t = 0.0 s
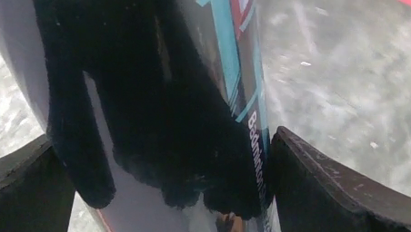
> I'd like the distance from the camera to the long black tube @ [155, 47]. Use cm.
8.2 centimetres
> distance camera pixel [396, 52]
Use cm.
21.5 centimetres
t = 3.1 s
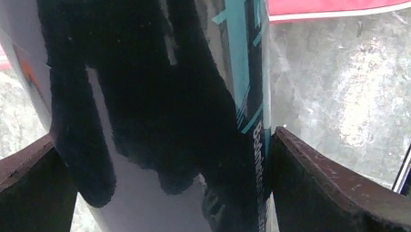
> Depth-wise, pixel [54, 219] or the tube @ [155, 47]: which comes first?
the tube @ [155, 47]
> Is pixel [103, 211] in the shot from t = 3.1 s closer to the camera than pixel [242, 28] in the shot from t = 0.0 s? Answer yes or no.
no
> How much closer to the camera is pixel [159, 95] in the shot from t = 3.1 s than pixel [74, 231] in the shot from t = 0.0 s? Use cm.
19.3 centimetres
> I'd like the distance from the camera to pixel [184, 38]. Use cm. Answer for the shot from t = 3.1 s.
7.5 centimetres
